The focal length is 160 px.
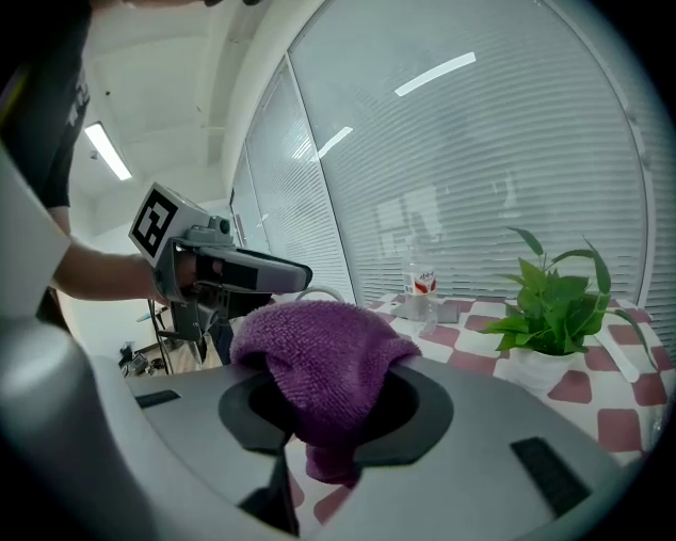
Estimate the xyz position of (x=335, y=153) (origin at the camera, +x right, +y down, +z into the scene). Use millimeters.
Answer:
(-11, -527, 627)

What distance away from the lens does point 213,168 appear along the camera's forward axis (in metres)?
2.212

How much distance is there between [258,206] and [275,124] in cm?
83.4

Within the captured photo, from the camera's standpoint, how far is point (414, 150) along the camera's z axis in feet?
1.338

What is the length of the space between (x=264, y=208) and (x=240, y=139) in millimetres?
1019

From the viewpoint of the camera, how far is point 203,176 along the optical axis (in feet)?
7.027

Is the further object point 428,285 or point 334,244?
point 334,244

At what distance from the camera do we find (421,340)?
32.5cm

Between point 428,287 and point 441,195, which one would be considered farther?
point 441,195

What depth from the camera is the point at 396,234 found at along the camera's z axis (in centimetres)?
56.5

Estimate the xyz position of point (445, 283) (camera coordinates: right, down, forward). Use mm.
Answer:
(355, 43, 477)

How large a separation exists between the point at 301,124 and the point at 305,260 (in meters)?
0.851

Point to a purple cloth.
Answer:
(316, 354)

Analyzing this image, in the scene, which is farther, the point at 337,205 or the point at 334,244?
the point at 334,244

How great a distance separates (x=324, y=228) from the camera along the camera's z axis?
0.839m

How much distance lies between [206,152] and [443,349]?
3836mm

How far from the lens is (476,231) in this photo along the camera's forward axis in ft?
1.193

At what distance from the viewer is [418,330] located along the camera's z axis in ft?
1.123
